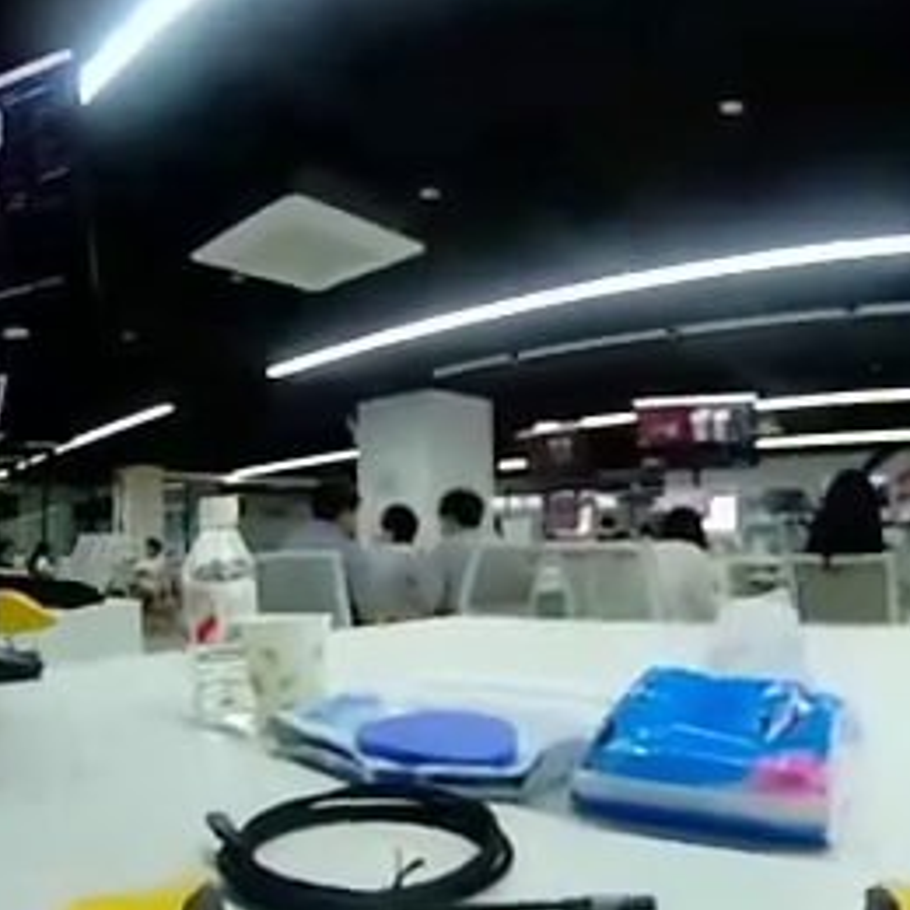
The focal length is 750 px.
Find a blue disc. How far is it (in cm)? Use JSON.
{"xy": [418, 736], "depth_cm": 47.2}
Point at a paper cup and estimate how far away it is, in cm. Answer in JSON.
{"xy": [288, 649], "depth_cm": 55.7}
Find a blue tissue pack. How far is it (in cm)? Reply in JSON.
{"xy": [698, 754], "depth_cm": 35.0}
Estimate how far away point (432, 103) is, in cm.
266.2
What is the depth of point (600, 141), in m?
2.968
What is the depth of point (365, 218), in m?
3.281
